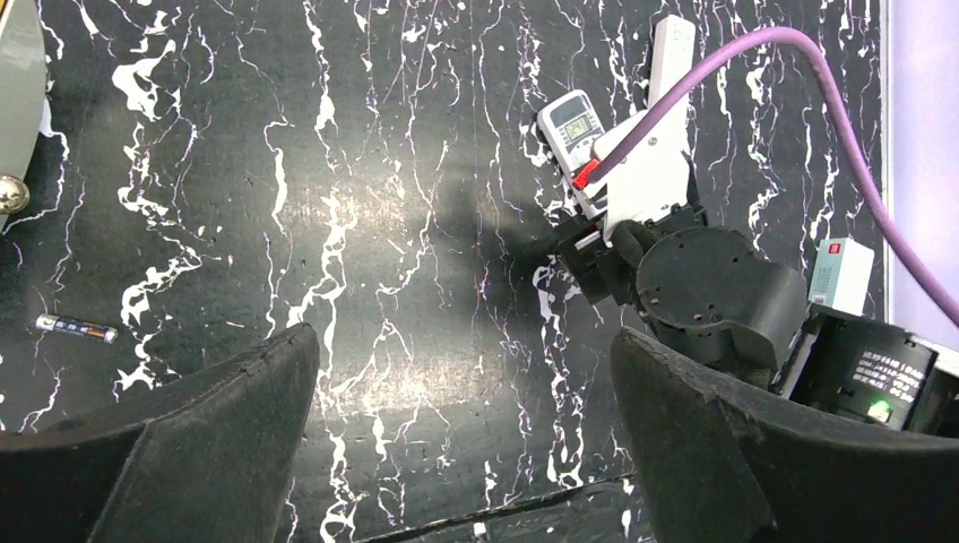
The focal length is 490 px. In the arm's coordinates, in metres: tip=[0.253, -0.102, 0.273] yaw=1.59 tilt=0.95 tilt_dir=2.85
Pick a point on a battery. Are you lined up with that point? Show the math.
Battery: pixel (51, 322)
Where the gripper would land if lowered straight down: (339, 301)
Offset right in the picture: about -0.182 m
Offset up in the picture: about -0.011 m
Picture right, in the arm's axes = (cos(yaw), sin(yaw)) = (cos(1.59), sin(1.59)) = (-0.019, 1.000)
Picture up, in the arm's axes = (-sin(yaw), cos(yaw)) = (-1.000, -0.019)
Move = offset right * picture right + offset up * picture up = -0.182 * (-0.019, 1.000) + (-0.011) * (-1.000, -0.019) = (0.014, -0.182) m
Target = tip + move = (0.253, -0.102) + (0.014, -0.182) = (0.267, -0.284) m
Length of the move = sqrt(0.014^2 + (-0.182)^2) = 0.183 m
Lined up (within 0.02 m)? 0.183 >= 0.02, so no
